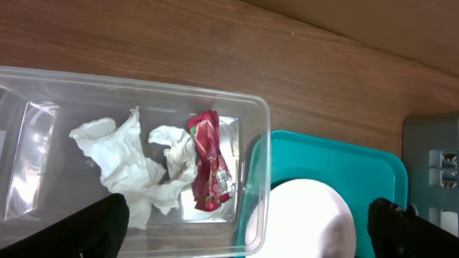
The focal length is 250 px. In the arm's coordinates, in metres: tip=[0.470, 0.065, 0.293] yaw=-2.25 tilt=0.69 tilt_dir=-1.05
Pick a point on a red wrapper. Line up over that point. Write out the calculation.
Red wrapper: at (213, 183)
Going straight down, the gripper lands at: (194, 175)
Offset right in the picture ≈ 0.026 m
Offset up in the picture ≈ -0.011 m
Picture right, in the arm's axes = (cos(yaw), sin(yaw)) = (cos(-2.25), sin(-2.25)) = (-0.628, -0.778)
Picture up, in the arm's axes = (-sin(yaw), cos(yaw)) = (0.778, -0.628)
Move = offset right × picture right + offset up × picture up = 0.026 × (-0.628, -0.778) + (-0.011) × (0.778, -0.628) = (-0.025, -0.013) m
New position = tip + move = (0.470, 0.065) + (-0.025, -0.013) = (0.445, 0.052) m
Distance to move = √((-0.025)² + (-0.013)²) = 0.028 m
Lined up already (within 0.02 m)? 0.028 ≥ 0.02, so no
